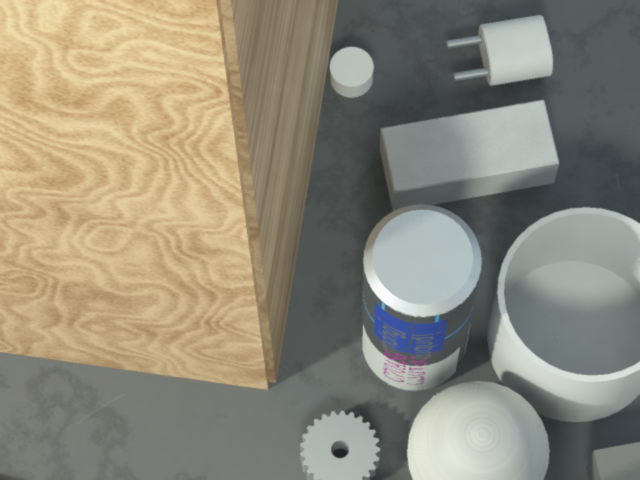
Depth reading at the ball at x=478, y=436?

978 mm.

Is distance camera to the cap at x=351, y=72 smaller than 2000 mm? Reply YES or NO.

YES.

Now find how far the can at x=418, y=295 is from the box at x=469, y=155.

154 mm.

